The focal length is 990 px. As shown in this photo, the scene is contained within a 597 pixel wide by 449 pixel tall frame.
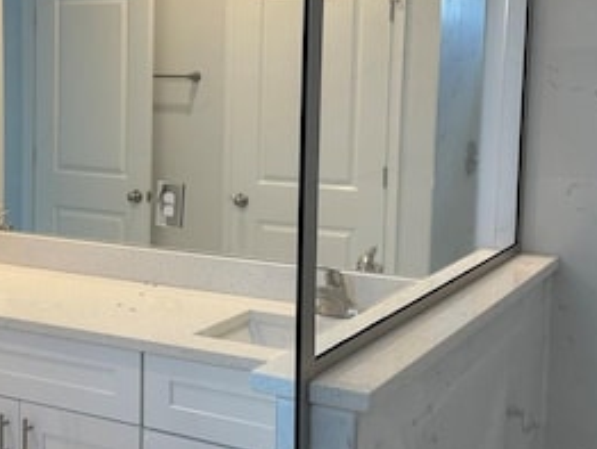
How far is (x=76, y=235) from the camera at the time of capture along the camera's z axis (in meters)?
2.68

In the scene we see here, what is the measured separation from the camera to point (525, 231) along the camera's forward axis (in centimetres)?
251

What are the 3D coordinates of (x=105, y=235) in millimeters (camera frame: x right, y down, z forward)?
(-530, 32, 2690)

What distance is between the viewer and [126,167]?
2.69 meters

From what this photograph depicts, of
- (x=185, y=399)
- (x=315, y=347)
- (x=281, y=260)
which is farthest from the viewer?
(x=281, y=260)

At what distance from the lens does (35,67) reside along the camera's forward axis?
252cm

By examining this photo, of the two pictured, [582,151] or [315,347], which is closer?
[315,347]

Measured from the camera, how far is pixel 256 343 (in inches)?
91.5

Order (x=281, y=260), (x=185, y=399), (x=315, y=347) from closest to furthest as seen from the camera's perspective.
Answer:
(x=315, y=347)
(x=185, y=399)
(x=281, y=260)

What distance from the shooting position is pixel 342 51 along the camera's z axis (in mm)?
2112

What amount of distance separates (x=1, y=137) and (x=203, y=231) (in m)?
0.63

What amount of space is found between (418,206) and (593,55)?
0.53 meters

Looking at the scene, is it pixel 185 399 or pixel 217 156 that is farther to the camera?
pixel 217 156

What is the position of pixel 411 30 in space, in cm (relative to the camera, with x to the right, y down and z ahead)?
(26, -46, 237)

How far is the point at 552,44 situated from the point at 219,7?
82cm

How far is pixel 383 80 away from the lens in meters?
2.35

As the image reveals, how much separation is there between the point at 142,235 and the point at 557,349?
1094 mm

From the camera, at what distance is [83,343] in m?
2.14

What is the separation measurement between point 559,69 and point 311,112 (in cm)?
107

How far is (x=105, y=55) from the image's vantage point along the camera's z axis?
265 centimetres

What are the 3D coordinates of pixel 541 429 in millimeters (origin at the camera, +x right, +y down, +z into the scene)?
(580, 495, 2519)

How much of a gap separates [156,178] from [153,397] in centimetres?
73

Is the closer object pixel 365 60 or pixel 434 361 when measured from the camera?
pixel 434 361
